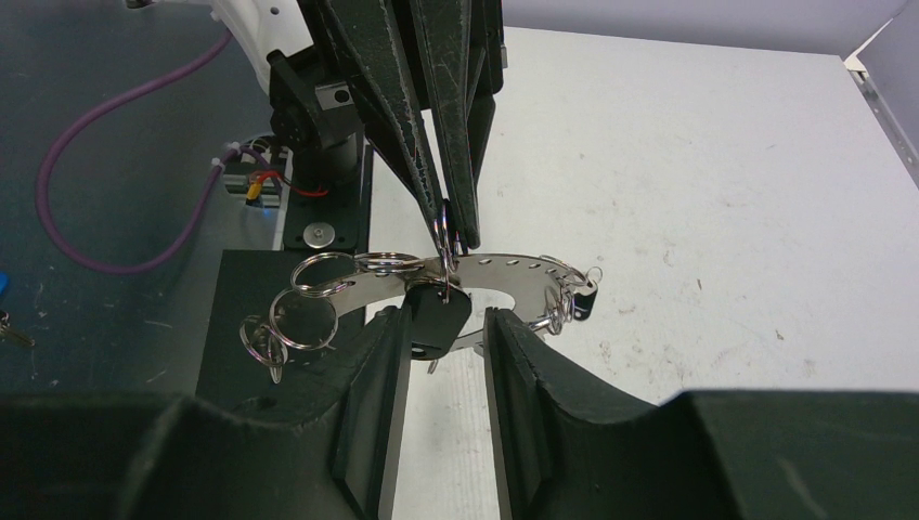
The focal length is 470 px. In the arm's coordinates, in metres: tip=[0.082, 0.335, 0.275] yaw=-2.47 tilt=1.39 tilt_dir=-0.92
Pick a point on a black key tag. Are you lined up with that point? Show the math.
Black key tag: at (438, 316)
Spot straight below the gripper: (444, 323)
Error right in the picture ≈ -0.002 m
Error up in the picture ≈ 0.002 m
Picture right, in the arm's axes = (cos(yaw), sin(yaw)) = (cos(-2.47), sin(-2.47)) = (-0.783, -0.622)
Picture up, in the arm's axes = (-sin(yaw), cos(yaw)) = (0.622, -0.783)
Move = error right × picture right + error up × picture up = -0.002 × (-0.783, -0.622) + 0.002 × (0.622, -0.783) = (0.003, 0.000) m
New position = tip + move = (0.082, 0.335) + (0.003, 0.000) = (0.085, 0.335) m
Distance to move = √(0.003² + 0.000²) = 0.003 m
Lined up (within 0.02 m)? 0.003 < 0.02, so yes
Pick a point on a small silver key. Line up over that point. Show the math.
Small silver key: at (27, 343)
Spot straight below the gripper: (444, 323)
Error right in the picture ≈ -0.318 m
Error up in the picture ≈ 0.070 m, after correcting for the viewing angle (in raw pixels, the point is below the landing spot)
Picture right, in the arm's axes = (cos(yaw), sin(yaw)) = (cos(-2.47), sin(-2.47)) = (-0.783, -0.622)
Picture up, in the arm's axes = (-sin(yaw), cos(yaw)) = (0.622, -0.783)
Move = error right × picture right + error up × picture up = -0.318 × (-0.783, -0.622) + 0.070 × (0.622, -0.783) = (0.293, 0.143) m
New position = tip + move = (0.082, 0.335) + (0.293, 0.143) = (0.375, 0.478) m
Distance to move = √(0.293² + 0.143²) = 0.326 m
Already lined up (within 0.02 m)? 0.326 ≥ 0.02, so no
